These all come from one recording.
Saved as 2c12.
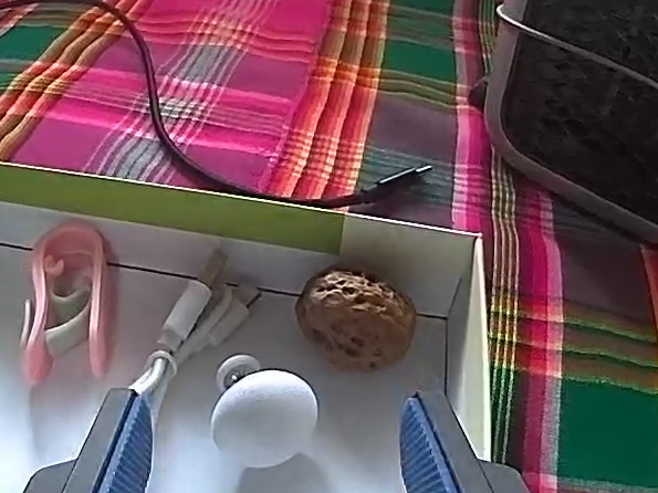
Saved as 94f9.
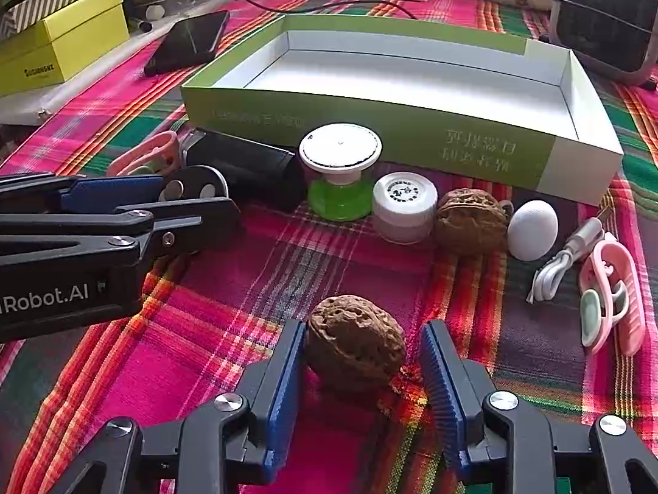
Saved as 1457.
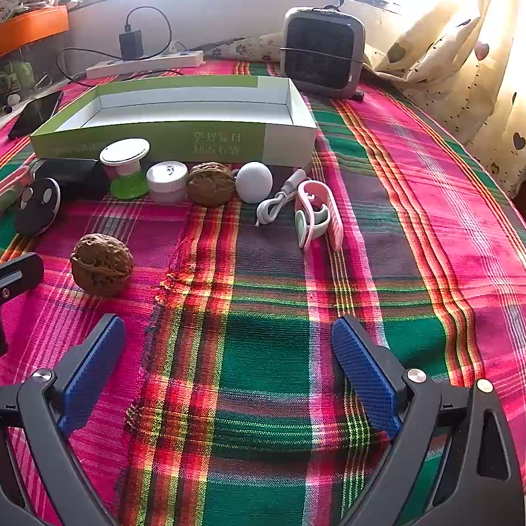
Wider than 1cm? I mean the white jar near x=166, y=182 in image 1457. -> Yes.
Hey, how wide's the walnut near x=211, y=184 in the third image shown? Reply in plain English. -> 2.9cm or so.
